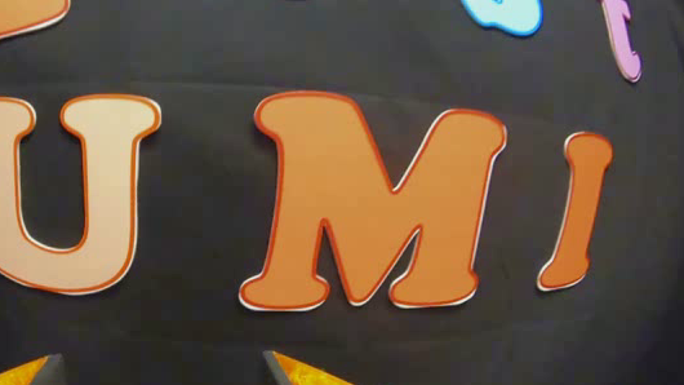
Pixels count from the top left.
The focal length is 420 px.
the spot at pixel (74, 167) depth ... 17 inches
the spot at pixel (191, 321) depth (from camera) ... 20 inches
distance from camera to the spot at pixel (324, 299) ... 21 inches
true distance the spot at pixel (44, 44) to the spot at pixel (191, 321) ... 18 inches
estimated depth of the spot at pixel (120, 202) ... 17 inches
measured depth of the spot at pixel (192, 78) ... 18 inches
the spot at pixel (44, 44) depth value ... 15 inches
